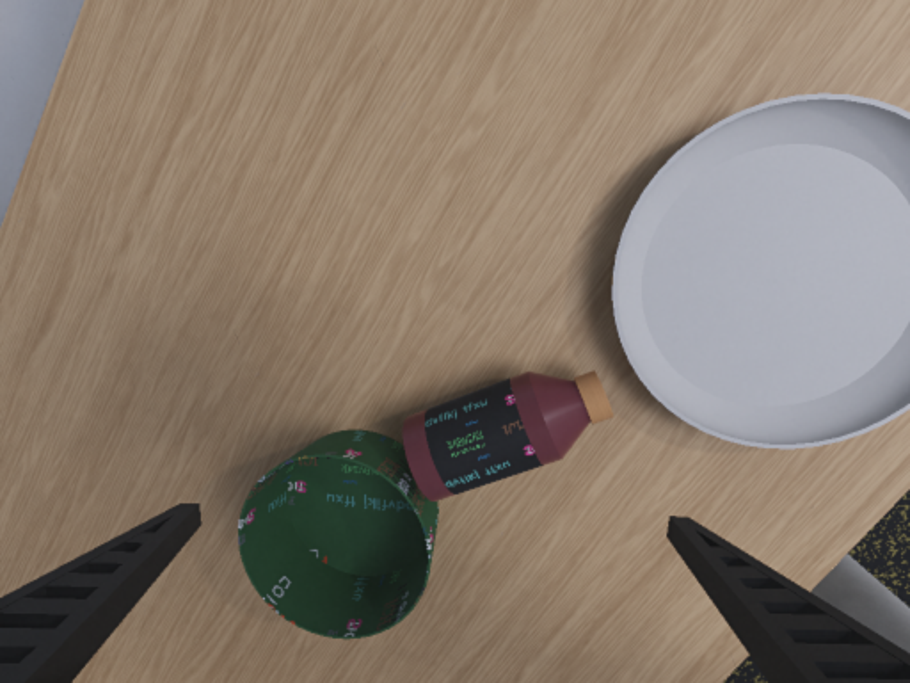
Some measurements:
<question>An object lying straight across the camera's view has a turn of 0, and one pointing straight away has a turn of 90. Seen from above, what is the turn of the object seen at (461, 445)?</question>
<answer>23 deg</answer>
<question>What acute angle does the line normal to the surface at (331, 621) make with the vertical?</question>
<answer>85 deg</answer>
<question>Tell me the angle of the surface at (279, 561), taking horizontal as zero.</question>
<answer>85 deg</answer>
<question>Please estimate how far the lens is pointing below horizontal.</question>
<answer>78 deg</answer>
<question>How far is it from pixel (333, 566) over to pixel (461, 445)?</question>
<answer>17.2 centimeters</answer>
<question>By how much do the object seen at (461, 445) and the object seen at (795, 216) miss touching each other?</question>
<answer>2.1 centimeters</answer>
